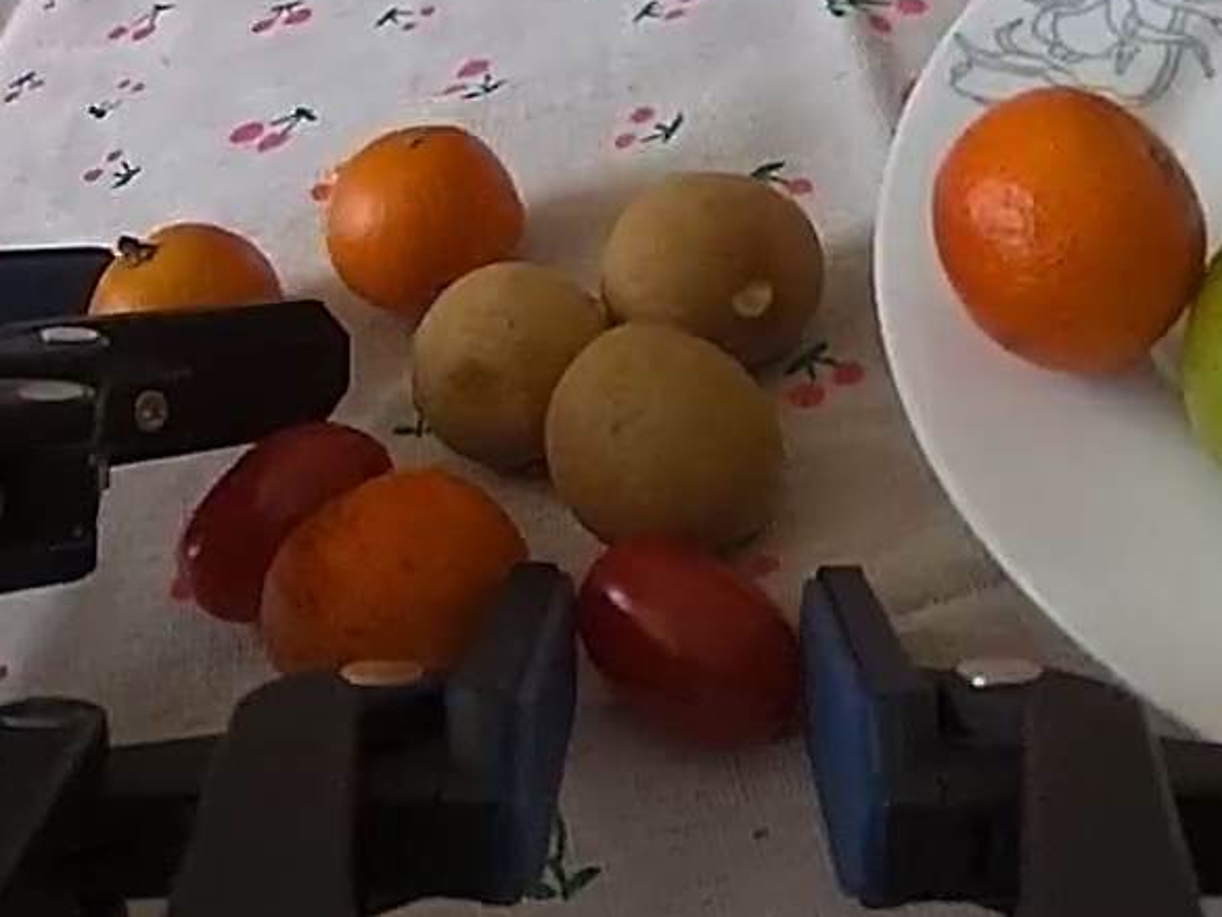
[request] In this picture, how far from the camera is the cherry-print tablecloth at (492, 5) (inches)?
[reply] Around 12.1 in
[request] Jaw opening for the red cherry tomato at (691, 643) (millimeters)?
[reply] Around 19 mm
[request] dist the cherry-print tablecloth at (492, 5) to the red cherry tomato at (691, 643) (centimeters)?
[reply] Around 17.8 cm
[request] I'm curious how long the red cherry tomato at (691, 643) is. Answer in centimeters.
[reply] Around 2.7 cm
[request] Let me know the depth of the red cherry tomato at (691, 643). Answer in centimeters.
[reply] Around 15.8 cm
